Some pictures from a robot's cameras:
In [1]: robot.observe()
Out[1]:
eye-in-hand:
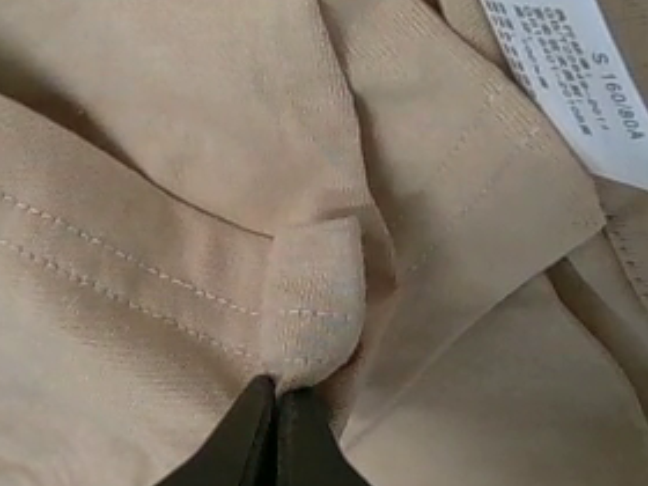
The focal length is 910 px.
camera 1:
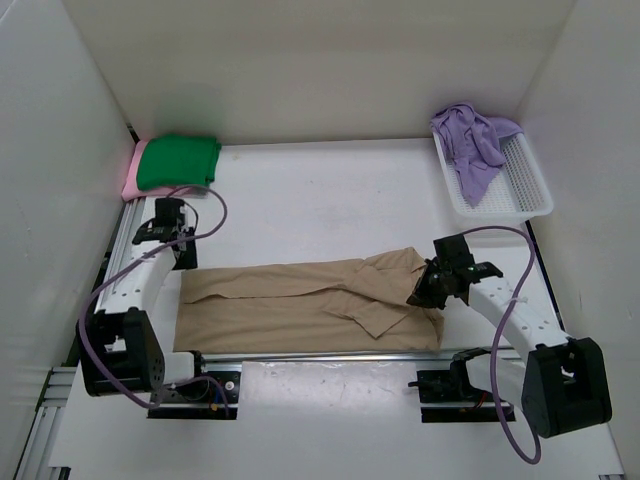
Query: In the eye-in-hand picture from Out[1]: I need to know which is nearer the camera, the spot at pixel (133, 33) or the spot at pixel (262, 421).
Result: the spot at pixel (262, 421)
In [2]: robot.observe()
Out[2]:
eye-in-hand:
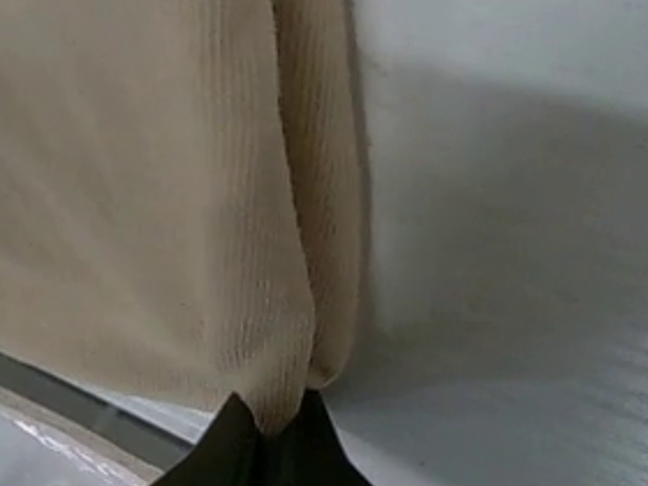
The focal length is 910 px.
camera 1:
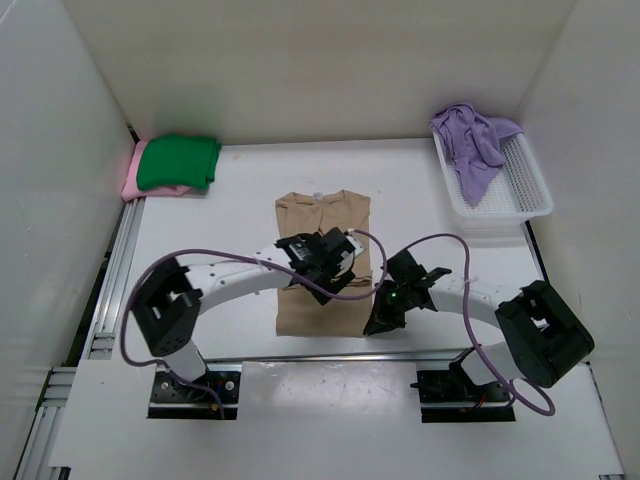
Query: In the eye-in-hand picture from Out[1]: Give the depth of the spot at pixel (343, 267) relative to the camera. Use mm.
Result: 137 mm
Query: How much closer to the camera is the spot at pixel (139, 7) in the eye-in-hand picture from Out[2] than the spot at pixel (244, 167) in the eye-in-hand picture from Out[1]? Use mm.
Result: 61 mm
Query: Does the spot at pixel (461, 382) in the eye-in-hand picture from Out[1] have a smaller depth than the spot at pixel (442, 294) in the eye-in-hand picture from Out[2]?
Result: no
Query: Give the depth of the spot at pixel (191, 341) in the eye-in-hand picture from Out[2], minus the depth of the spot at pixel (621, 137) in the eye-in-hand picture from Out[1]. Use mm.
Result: 33 mm
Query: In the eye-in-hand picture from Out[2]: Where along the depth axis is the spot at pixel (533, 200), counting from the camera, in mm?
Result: 89 mm
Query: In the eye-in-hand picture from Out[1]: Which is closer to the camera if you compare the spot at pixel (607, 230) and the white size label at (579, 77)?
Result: the white size label at (579, 77)
